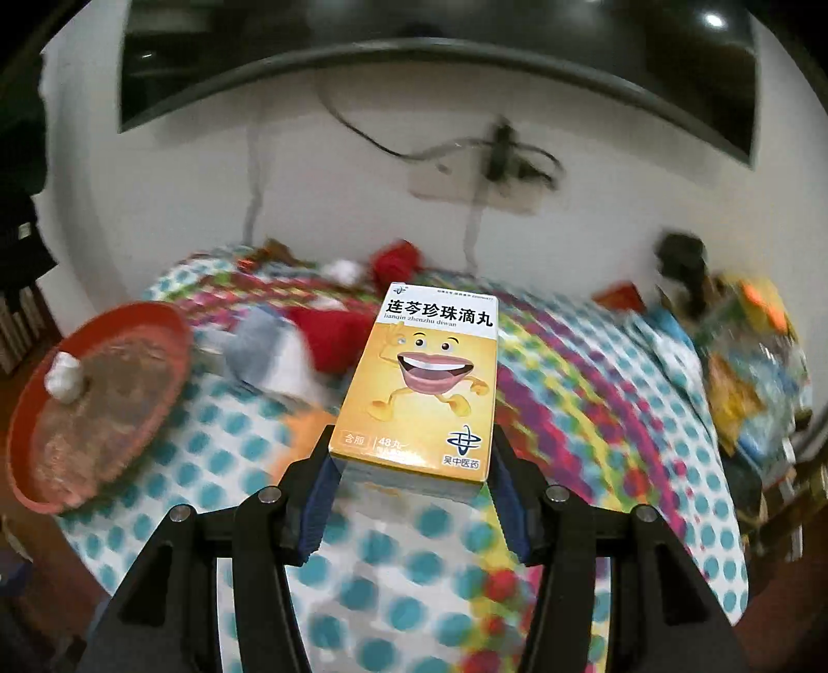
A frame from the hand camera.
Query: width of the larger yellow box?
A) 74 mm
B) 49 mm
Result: B
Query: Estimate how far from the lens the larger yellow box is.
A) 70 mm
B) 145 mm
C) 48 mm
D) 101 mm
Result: D
